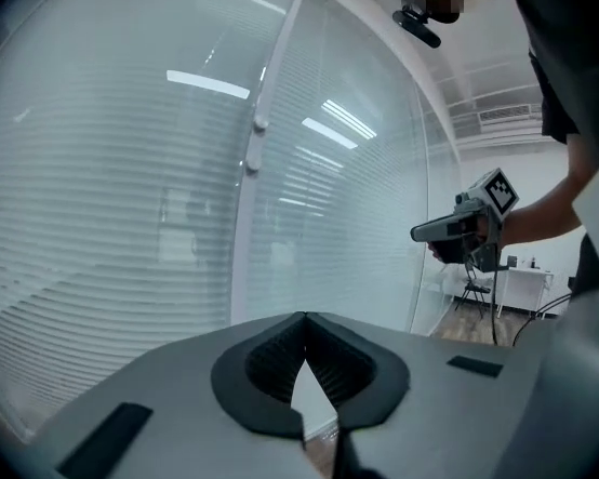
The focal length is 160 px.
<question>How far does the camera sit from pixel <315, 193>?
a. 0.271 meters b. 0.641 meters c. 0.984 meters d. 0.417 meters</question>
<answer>d</answer>
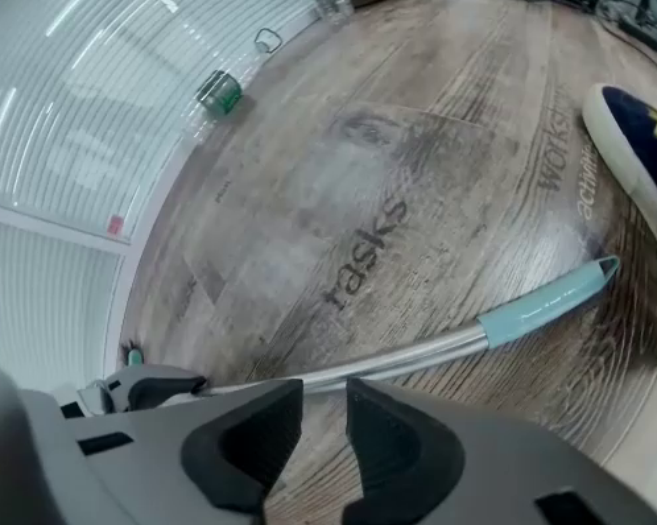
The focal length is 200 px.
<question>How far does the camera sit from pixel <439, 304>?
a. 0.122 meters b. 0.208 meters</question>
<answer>a</answer>
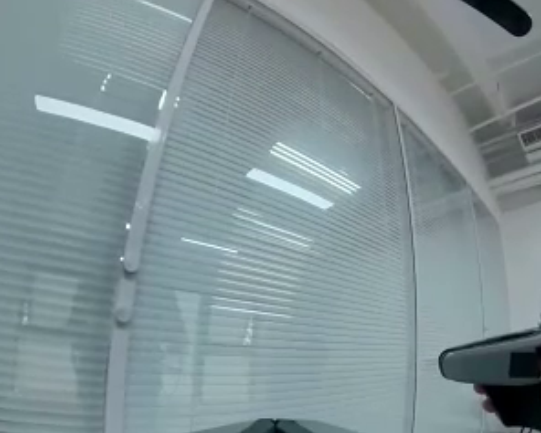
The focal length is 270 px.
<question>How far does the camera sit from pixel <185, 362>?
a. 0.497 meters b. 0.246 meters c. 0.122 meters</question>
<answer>a</answer>
